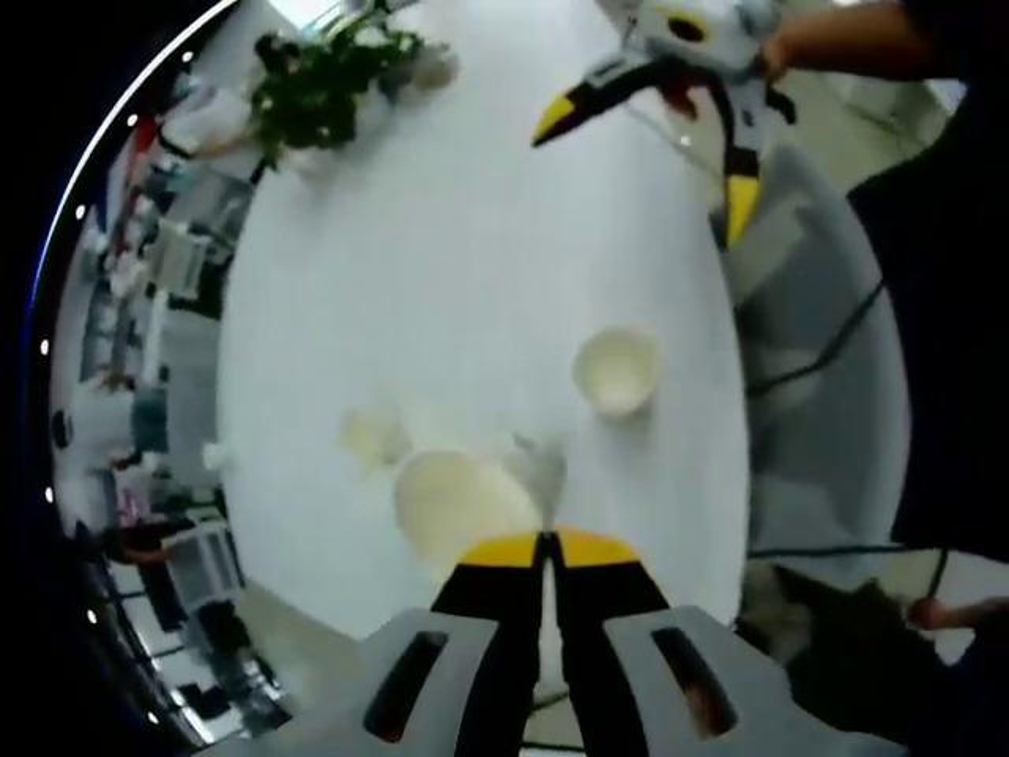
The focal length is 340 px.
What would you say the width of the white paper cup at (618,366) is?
About 7.4 cm across.
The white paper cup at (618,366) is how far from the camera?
It's roughly 28.5 cm from the lens.
